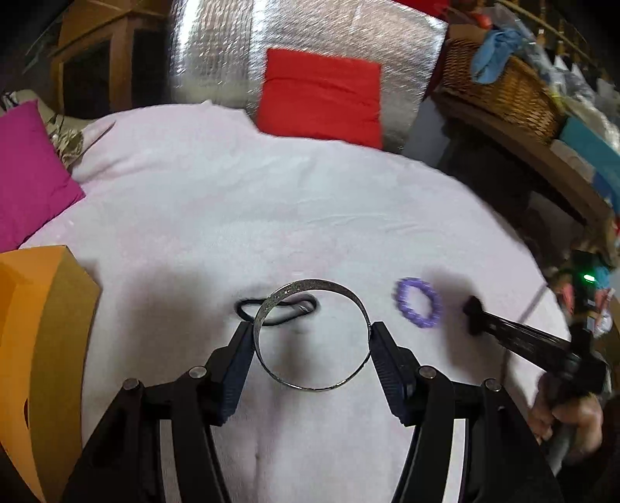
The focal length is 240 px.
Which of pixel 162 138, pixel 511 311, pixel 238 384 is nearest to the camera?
pixel 238 384

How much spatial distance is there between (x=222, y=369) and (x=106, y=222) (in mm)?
306

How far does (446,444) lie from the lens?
0.040 meters

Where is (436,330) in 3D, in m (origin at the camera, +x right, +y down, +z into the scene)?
(0.127, 0.065, 0.207)

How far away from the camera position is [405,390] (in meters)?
0.066

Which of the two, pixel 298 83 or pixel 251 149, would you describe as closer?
pixel 251 149

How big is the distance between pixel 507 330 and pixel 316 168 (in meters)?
0.374

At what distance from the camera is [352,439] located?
0.436 feet

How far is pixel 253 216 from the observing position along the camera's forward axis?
273 mm

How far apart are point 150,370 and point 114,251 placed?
0.504 feet

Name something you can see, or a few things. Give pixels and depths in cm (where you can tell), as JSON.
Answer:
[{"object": "purple bead bracelet", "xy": [418, 303]}, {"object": "red cushion", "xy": [322, 96], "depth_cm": 59.3}, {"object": "silver bangle", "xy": [310, 383]}, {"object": "magenta cushion", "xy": [27, 174]}, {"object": "wicker basket", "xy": [500, 89]}, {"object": "white blanket", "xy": [233, 216], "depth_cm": 26.8}]

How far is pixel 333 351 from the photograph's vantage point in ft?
0.590

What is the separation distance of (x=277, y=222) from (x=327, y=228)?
5.9cm

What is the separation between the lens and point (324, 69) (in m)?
0.581

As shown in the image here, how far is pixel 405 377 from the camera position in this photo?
0.071 m

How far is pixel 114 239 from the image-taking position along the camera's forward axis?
0.215 metres

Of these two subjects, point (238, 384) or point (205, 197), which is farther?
point (205, 197)

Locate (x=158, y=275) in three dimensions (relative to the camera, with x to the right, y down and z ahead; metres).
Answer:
(-0.146, 0.010, 0.197)
